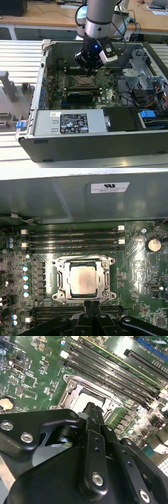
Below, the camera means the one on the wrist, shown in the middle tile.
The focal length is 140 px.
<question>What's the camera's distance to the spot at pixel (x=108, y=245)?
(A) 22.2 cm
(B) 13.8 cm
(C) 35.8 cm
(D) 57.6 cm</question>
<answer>A</answer>
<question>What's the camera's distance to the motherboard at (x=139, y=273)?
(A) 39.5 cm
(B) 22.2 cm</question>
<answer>B</answer>
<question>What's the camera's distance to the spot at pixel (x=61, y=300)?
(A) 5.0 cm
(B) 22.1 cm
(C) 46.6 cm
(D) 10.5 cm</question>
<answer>B</answer>
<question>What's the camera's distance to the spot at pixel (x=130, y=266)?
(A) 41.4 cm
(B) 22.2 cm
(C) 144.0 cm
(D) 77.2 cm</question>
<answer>B</answer>
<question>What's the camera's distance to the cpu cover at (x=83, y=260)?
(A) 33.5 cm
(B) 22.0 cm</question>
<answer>B</answer>
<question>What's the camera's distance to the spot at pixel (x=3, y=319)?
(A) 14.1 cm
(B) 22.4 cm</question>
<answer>B</answer>
